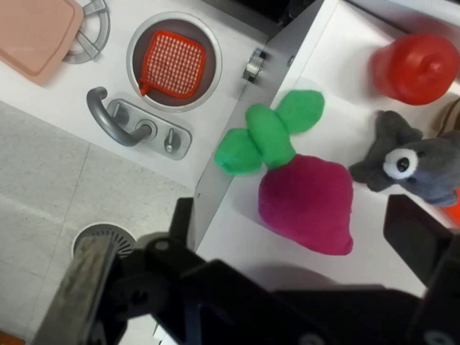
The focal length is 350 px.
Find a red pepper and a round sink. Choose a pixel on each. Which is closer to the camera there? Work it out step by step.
Red pepper: pixel (418, 69), depth: about 19.3 cm
Round sink: pixel (207, 78), depth: about 63.8 cm
Compare the depths: 19.3 < 63.8
Closer to the camera: red pepper
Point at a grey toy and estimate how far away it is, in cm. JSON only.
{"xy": [425, 166], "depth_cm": 20.0}
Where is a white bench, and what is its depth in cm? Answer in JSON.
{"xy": [233, 229], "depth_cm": 26.5}
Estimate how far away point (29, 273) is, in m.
1.23
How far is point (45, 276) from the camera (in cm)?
123.8
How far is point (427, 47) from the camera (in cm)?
19.0
